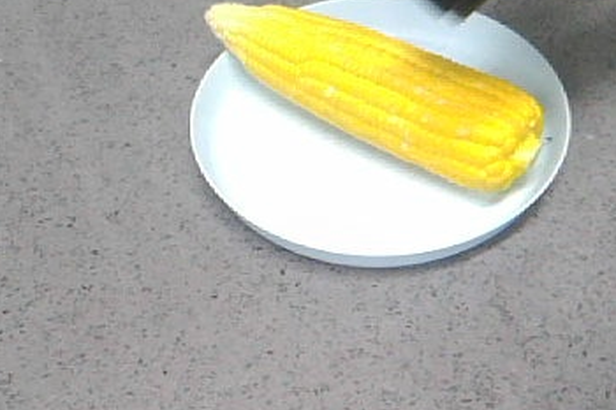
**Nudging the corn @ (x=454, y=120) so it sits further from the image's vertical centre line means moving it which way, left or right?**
Right

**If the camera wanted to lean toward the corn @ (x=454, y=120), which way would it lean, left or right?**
Right

